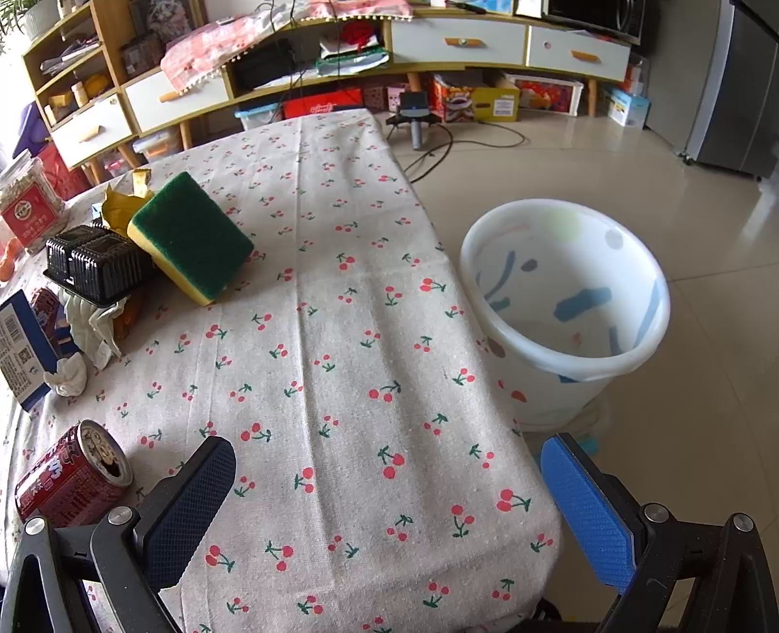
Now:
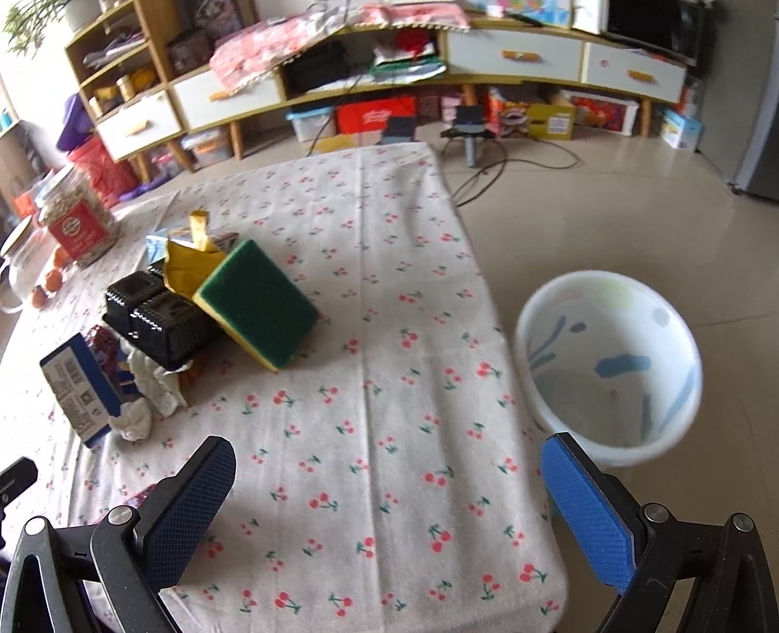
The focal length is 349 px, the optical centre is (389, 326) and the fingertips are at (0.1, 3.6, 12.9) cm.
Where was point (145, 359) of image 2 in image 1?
[80, 305]
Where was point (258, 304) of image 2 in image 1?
[190, 231]
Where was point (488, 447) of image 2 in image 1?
[439, 359]
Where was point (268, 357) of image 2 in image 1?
[199, 287]
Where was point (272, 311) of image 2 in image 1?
[204, 240]
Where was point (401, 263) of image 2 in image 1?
[338, 200]
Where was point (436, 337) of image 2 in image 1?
[374, 259]
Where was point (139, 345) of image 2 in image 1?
[75, 290]
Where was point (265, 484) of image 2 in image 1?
[193, 421]
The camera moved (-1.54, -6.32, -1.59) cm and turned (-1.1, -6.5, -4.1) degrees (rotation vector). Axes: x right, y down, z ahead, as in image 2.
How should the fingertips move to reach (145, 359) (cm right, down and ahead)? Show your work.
Same point in image 1: (80, 305)
Lens distortion: too large to triangulate
Estimated depth ≈ 23.5 cm
Right of the camera ≈ -20.1 cm
Down from the camera ≈ 2.7 cm
Offset = (right, down, depth) - fingertips = (-20.1, 2.7, 23.5) - (0.1, 3.6, 12.9) = (-20.2, -0.9, 10.6) cm
Is that point where the fingertips would close? no
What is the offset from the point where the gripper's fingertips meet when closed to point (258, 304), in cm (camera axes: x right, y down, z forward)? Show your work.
Same point in image 1: (190, 231)
Lens distortion: too large to triangulate
Estimated depth ≈ 23.7 cm
Right of the camera ≈ -9.4 cm
Down from the camera ≈ -1.6 cm
Offset = (right, down, depth) - fingertips = (-9.4, -1.6, 23.7) - (0.1, 3.6, 12.9) = (-9.5, -5.2, 10.8) cm
Is that point where the fingertips would close? no
